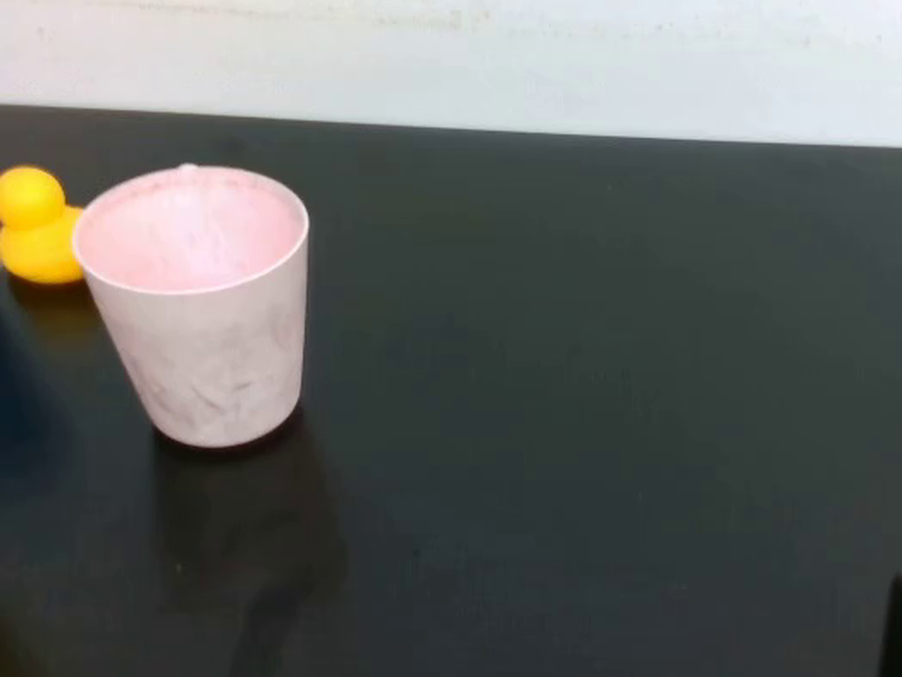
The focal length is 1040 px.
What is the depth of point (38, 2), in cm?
63.1
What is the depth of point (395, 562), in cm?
39.0
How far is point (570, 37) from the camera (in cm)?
64.4
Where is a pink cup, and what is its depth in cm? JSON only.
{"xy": [203, 307], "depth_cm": 37.0}
